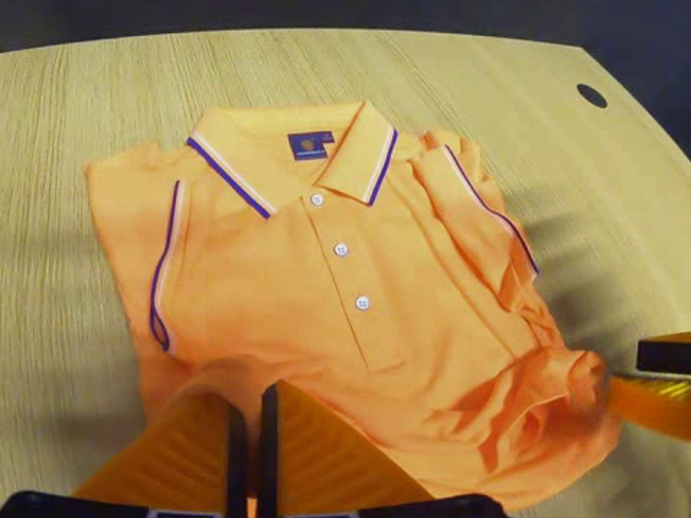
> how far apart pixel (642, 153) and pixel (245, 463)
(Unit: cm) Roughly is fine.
It comes to 64 centimeters.
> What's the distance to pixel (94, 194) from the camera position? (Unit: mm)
294 millimeters.
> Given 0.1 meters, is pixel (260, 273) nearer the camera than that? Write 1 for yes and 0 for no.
0
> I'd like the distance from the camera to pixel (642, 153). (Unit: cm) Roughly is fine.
I'd say 52 centimeters.
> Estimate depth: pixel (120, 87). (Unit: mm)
I'd estimate 362 millimeters.
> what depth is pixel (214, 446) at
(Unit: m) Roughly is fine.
I'd estimate 0.11 meters.
